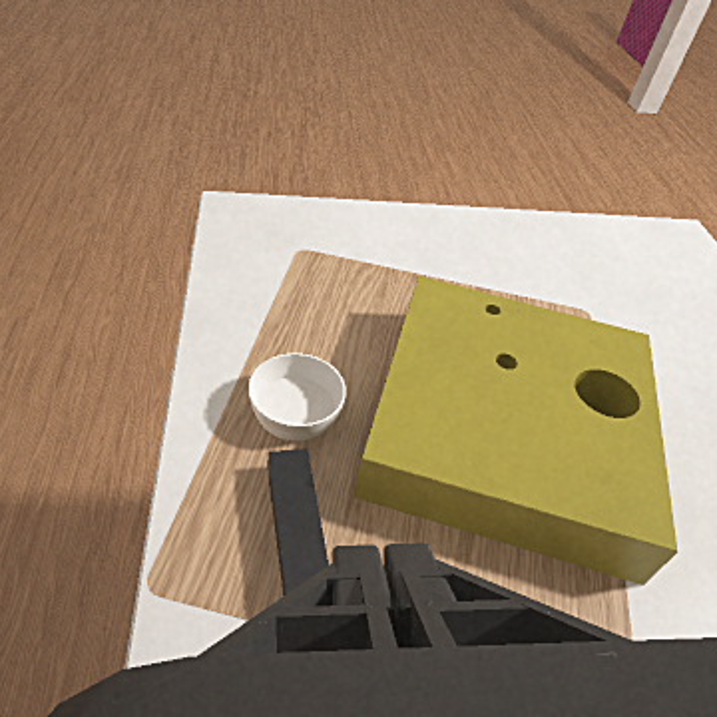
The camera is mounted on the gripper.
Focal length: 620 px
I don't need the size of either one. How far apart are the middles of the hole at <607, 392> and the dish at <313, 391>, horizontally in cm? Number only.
20.3
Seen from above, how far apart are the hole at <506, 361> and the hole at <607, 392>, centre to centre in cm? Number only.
6.7
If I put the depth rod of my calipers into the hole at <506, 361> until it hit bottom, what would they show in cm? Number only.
1.2
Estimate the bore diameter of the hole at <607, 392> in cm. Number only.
4.3
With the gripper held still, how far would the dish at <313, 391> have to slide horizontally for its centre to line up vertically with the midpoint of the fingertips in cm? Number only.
21.3
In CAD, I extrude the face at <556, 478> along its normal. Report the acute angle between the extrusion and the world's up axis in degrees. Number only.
0
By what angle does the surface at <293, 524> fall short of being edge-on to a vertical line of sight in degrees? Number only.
90
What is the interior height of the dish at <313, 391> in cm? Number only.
1.9
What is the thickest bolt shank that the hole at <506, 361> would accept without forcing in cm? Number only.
1.5
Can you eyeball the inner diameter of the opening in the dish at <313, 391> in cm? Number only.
6.1
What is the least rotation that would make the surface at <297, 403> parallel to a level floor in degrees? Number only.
0
